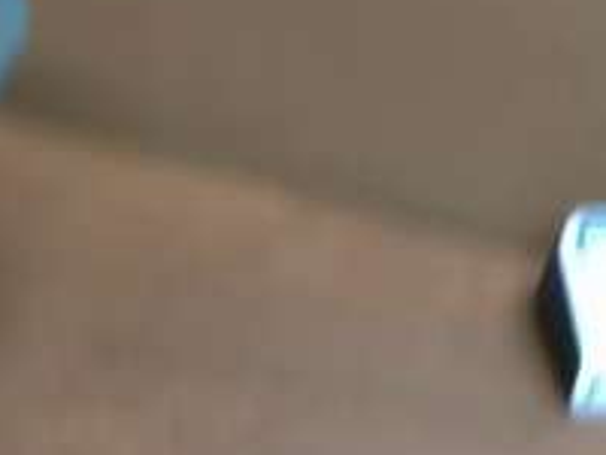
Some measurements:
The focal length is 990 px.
What is the true 3D distance from the spot at x=125, y=22 to the spot at x=595, y=177, in centimeters?
~37.5 cm.
How far away does the spot at x=195, y=22 sit from the point where this was shot, in centimeters?
~75.2 cm.
At what distance from the camera does the spot at x=216, y=347 appear, in centimeters?
~70.1 cm.
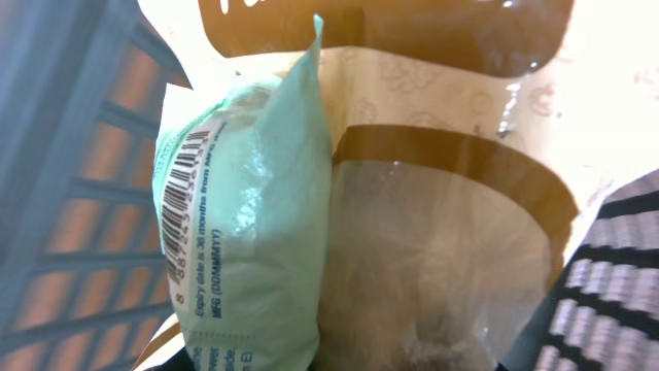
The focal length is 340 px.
What is the true 3D distance from the spot at x=125, y=60 to the spot at x=73, y=107, in centimeters?
~2.9 cm.
How far away does the spot at x=78, y=226 sit from the point where this was shot, in centimeters?
~14.8 cm.
At what distance from the camera does the spot at x=73, y=107 appear, in centimeters?
~13.0 cm.
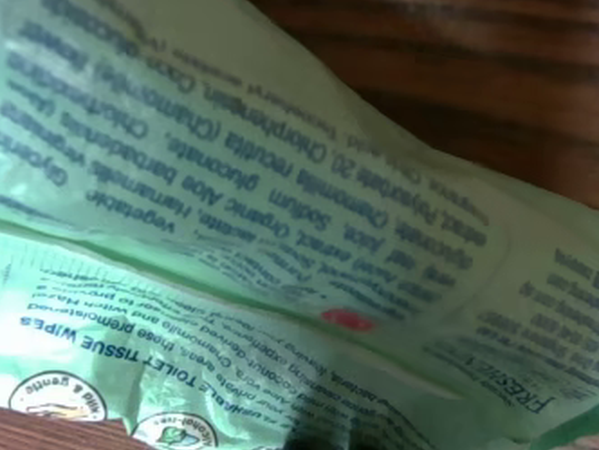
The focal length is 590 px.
What is the true 3D distance from the pale green plastic wipes packet @ x=231, y=262 to the spot at x=208, y=286, in centimeters?
~0.8 cm.
How far away does the spot at x=208, y=286 sit from the point where this was shot, in centimeters?
~7.3 cm.
At what distance from the camera does the pale green plastic wipes packet @ x=231, y=262 appear, in centimeters?
~6.7 cm.
